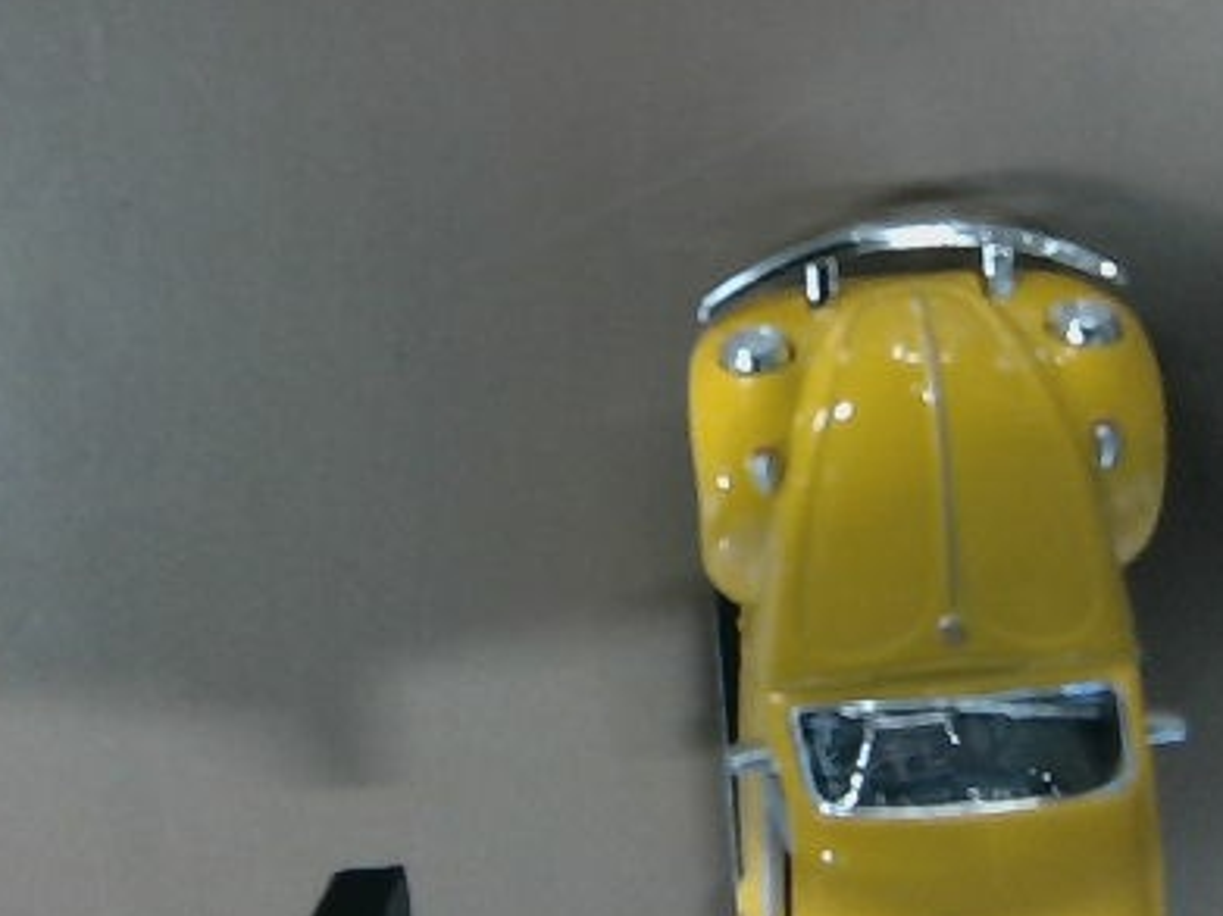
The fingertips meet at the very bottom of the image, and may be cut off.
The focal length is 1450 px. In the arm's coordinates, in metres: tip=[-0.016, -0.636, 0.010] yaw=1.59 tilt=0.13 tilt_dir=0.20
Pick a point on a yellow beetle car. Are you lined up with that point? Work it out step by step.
Yellow beetle car: pixel (930, 436)
Where the gripper would land: (830, 907)
Offset right in the image ≈ 0.009 m
Offset up in the image ≈ 0.056 m
Image right, in the arm's axes = (cos(yaw), sin(yaw)) = (cos(1.59), sin(1.59)) = (-0.019, 1.000)
Image up, in the arm's axes = (-sin(yaw), cos(yaw)) = (-1.000, -0.019)
Move = offset right × image right + offset up × image up = 0.009 × (-0.019, 1.000) + 0.056 × (-1.000, -0.019) = (-0.056, 0.008) m
New position = tip + move = (-0.016, -0.636) + (-0.056, 0.008) = (-0.072, -0.628) m
Distance to move = √((-0.056)² + 0.008²) = 0.057 m
Lined up (within 0.02 m)? 0.057 ≥ 0.02, so no
